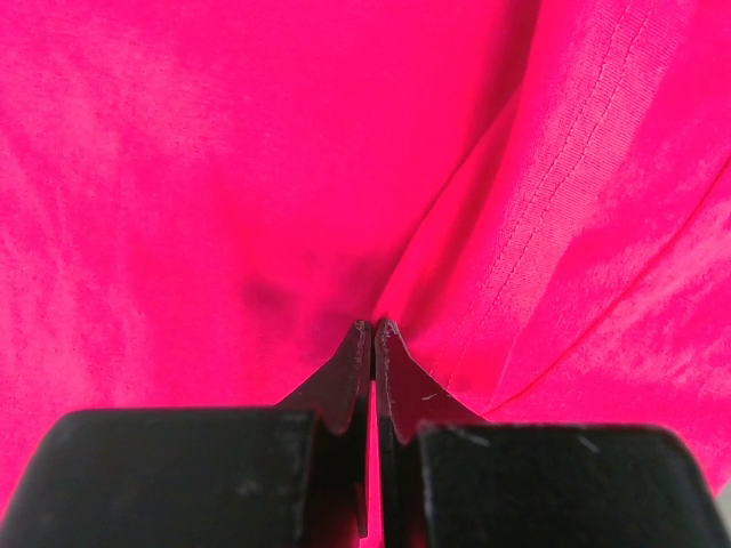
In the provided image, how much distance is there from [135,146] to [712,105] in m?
0.187

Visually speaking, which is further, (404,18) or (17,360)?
(17,360)

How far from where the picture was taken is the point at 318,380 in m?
0.093

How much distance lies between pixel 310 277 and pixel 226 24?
0.287 feet

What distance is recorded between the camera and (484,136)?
0.143 m

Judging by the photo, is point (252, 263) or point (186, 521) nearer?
point (186, 521)

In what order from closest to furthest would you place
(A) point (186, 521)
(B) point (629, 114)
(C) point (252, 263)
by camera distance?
(A) point (186, 521) → (B) point (629, 114) → (C) point (252, 263)

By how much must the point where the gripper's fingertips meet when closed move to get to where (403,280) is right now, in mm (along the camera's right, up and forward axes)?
(10, 17, 3)

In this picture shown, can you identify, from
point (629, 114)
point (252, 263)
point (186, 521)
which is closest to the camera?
point (186, 521)

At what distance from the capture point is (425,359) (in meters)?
0.152

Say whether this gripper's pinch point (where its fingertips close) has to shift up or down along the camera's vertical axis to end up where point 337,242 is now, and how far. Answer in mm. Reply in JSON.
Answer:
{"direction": "up", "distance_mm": 30}

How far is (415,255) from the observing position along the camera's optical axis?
0.494ft

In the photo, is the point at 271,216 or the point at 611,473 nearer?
the point at 611,473

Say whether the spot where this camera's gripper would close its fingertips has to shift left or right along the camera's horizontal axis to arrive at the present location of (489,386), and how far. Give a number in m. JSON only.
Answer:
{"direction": "right", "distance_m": 0.040}

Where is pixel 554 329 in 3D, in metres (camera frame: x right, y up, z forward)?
(0.062, -0.018, 0.150)

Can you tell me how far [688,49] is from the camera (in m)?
0.130

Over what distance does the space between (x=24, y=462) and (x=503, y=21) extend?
247 millimetres

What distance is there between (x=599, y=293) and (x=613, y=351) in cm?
2.2

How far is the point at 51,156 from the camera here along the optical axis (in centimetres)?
15.8

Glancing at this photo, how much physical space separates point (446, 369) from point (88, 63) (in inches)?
6.31

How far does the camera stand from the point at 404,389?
0.289 feet

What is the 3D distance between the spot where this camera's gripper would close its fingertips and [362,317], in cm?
1.1

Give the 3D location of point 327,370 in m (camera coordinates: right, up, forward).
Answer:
(-0.010, -0.021, 0.100)

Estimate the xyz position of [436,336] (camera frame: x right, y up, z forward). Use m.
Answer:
(0.022, -0.021, 0.150)

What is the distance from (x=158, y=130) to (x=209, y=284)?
5.6cm

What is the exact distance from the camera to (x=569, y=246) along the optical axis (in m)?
0.144

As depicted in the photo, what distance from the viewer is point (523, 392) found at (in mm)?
157
